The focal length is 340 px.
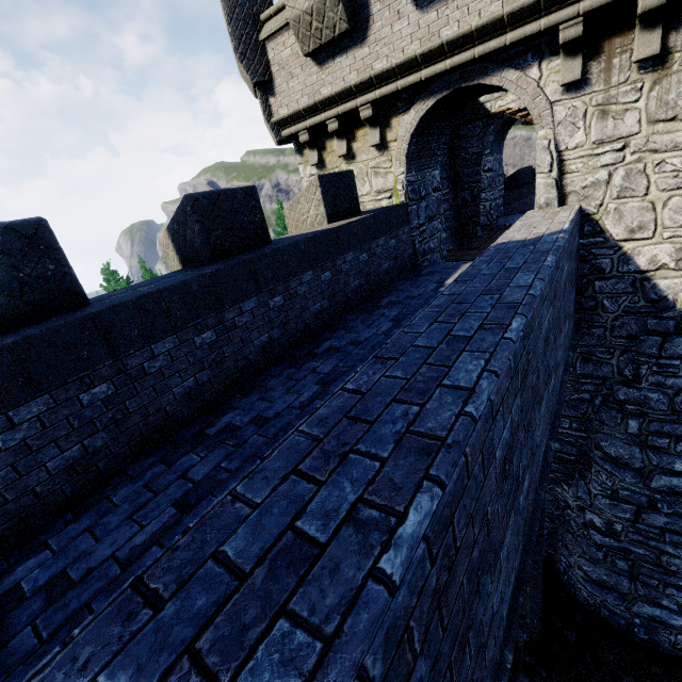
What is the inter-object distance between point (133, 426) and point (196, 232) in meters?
2.78

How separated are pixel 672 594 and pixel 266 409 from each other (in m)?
11.2

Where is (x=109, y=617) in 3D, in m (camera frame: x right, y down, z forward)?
(-0.84, 1.00, 1.23)

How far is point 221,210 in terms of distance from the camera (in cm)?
520

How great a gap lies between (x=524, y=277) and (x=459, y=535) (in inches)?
112

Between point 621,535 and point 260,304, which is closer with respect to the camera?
point 260,304

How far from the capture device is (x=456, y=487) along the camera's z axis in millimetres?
1526

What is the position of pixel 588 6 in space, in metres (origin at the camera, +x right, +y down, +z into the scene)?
(3.87, -5.22, 5.33)

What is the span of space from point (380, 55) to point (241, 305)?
640cm

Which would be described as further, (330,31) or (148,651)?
(330,31)

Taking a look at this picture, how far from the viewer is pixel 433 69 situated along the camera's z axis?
684 centimetres

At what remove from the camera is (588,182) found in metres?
6.56

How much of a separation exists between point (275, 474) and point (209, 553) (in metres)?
0.43

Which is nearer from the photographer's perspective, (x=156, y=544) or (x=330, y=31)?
(x=156, y=544)

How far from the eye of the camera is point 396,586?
1.14 m

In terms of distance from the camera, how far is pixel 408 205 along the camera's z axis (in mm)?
8633

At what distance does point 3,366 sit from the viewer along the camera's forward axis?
9.70 ft

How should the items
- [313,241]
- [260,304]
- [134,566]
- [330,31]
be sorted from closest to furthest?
1. [134,566]
2. [260,304]
3. [313,241]
4. [330,31]

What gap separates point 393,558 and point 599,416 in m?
9.40

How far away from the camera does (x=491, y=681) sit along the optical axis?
256cm

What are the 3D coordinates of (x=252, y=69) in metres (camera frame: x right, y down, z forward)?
(-2.26, -6.90, 8.68)

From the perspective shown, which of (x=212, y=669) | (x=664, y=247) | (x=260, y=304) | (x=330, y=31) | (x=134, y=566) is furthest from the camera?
(x=330, y=31)

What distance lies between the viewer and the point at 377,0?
6.80 meters
